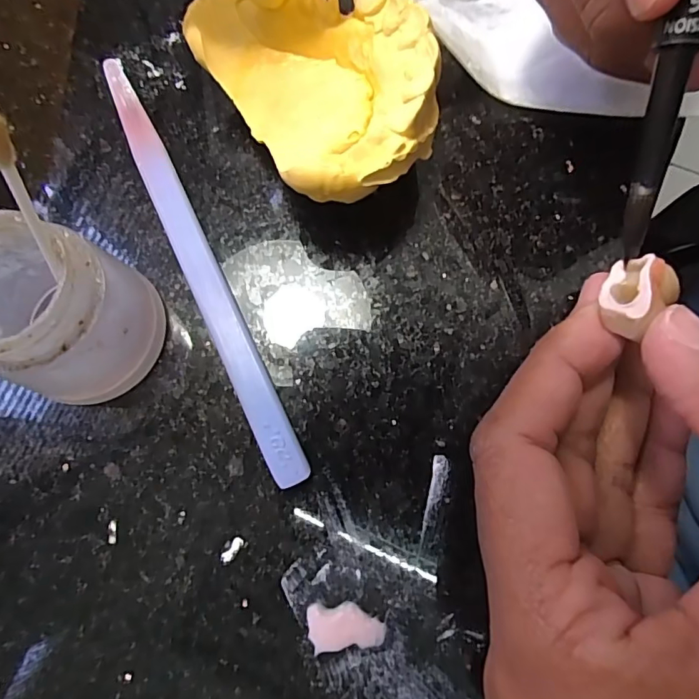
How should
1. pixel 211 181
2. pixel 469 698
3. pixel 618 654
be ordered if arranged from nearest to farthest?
pixel 618 654 < pixel 469 698 < pixel 211 181

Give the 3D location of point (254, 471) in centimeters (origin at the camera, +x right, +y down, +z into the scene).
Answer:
(-2.4, 3.1, 12.7)

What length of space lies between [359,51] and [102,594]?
15.1 cm

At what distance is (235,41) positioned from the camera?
0.437 ft

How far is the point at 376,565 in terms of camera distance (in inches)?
4.77

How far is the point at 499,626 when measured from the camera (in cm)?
8.6

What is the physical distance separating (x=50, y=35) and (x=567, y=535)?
204 mm

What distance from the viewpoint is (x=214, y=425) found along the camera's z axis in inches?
5.10

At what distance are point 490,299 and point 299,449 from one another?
67mm

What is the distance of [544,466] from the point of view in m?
0.095

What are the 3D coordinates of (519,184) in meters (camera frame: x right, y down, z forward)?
(0.050, -0.049, 0.146)

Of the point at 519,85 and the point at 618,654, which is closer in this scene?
the point at 618,654

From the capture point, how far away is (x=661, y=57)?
0.091m

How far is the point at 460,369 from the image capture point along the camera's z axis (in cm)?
13.3

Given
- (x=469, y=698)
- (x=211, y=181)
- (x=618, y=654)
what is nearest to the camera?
(x=618, y=654)

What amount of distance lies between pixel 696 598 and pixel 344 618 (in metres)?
0.073

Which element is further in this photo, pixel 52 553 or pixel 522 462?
pixel 52 553

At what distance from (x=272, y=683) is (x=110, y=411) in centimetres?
7.8

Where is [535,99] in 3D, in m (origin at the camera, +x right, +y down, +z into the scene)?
(0.056, -0.075, 0.149)

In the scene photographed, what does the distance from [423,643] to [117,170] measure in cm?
15.4

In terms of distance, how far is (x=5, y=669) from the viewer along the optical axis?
11.6cm

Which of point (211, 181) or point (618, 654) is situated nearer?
point (618, 654)

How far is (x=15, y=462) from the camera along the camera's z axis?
0.127 m
